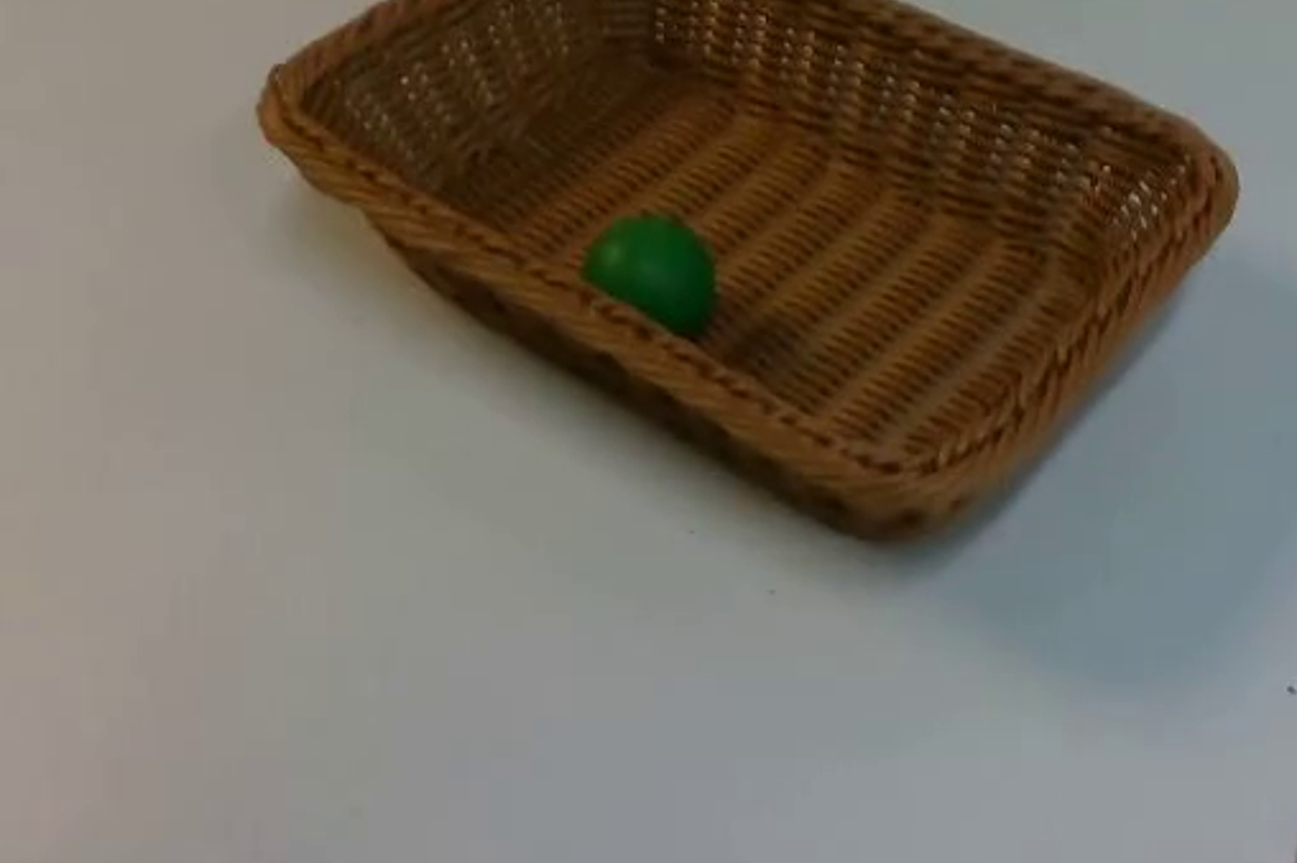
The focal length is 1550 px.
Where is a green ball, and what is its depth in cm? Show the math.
Position in the image: (649, 264)
Edge pixels: (604, 234), (714, 297)
Span in pixels = sqrt((714 - 604)**2 + (297 - 234)**2) = 127 px
Physical span ~ 4.2 cm
Distance from the camera = focal length * physical span / span in pixels = 1550 * 4.2 / 127 = 51.3 cm
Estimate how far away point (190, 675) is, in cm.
45.8
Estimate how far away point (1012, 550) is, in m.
0.49
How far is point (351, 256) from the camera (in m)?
0.58
